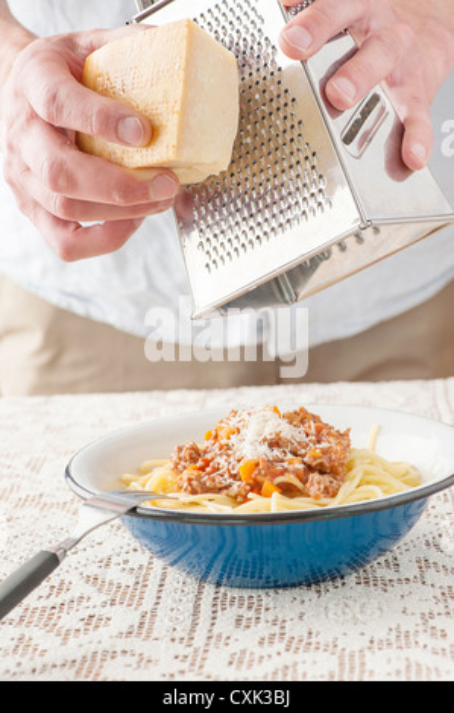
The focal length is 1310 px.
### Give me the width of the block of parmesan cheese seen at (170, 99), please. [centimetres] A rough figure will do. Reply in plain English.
Somewhere near 9 cm.

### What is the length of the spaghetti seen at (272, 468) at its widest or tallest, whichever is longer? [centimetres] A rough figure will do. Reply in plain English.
My estimate is 17 cm.

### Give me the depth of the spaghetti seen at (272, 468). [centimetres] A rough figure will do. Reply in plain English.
The camera is 75 cm from the spaghetti seen at (272, 468).

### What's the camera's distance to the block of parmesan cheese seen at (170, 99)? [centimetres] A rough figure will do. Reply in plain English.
Approximately 73 cm.

